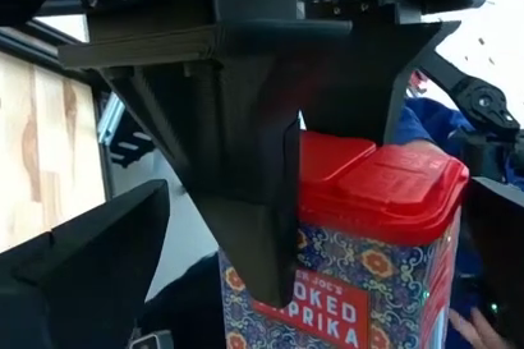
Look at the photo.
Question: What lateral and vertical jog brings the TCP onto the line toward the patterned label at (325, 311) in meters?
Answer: right: 0.001 and down: 0.022

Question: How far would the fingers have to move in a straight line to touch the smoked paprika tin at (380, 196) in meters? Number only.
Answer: 0.021

